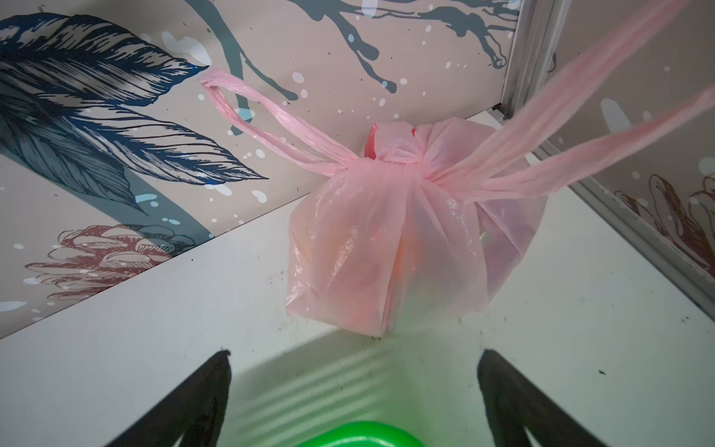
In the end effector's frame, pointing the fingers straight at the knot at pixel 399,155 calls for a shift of 4.1 centimetres right and 3.4 centimetres up.
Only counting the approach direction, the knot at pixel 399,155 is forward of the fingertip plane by 16.5 centimetres.
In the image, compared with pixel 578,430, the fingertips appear higher.
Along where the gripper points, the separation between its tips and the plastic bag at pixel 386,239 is 12.6 centimetres.
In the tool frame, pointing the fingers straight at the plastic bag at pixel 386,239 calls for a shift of 2.9 centimetres right and 2.5 centimetres down.
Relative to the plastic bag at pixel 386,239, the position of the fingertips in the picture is lower.
